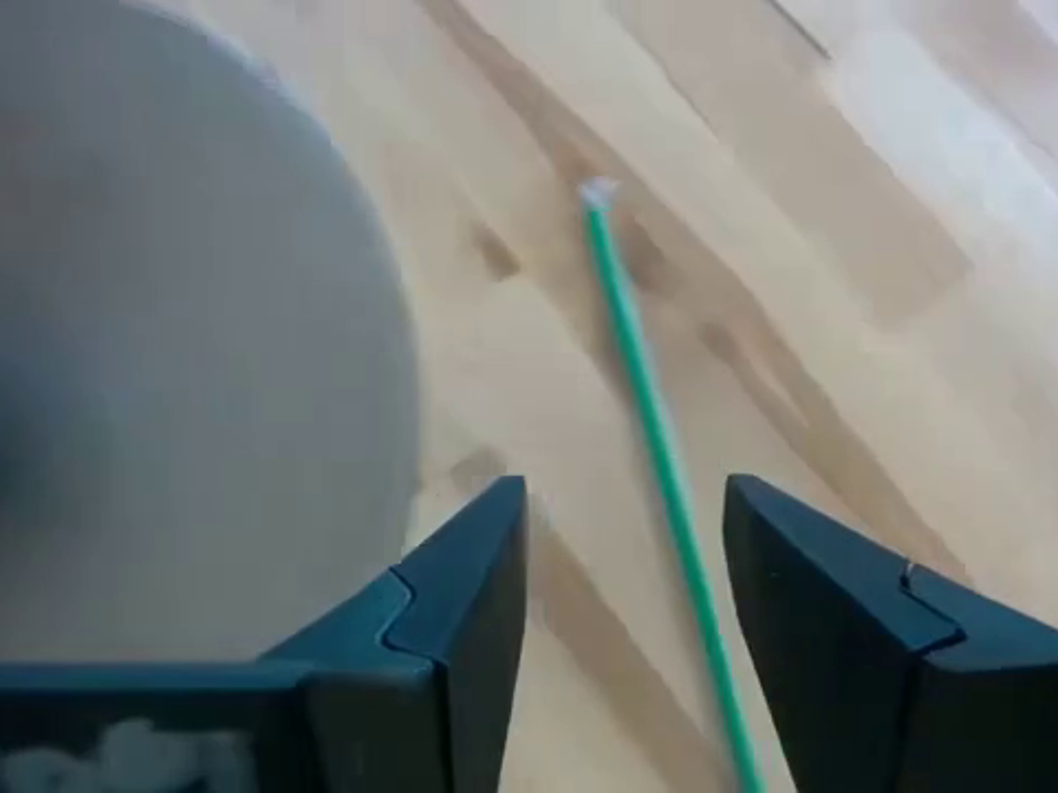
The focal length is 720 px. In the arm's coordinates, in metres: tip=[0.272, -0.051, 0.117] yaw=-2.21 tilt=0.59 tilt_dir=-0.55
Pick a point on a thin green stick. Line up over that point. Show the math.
Thin green stick: pixel (666, 476)
Going straight down, the gripper lands at: (629, 541)
Error right in the image ≈ 0.013 m
Error up in the image ≈ 0.021 m
Image right, in the arm's axes = (cos(yaw), sin(yaw)) = (cos(-2.21), sin(-2.21)) = (-0.597, -0.803)
Image up, in the arm's axes = (-sin(yaw), cos(yaw)) = (0.803, -0.597)
Move = error right × image right + error up × image up = 0.013 × (-0.597, -0.803) + 0.021 × (0.803, -0.597) = (0.009, -0.023) m
Goal = tip + move = (0.272, -0.051) + (0.009, -0.023) = (0.281, -0.074) m
Distance to move = √(0.009² + (-0.023)²) = 0.025 m
Lined up before the move (within 0.02 m)? 0.025 ≥ 0.02, so no
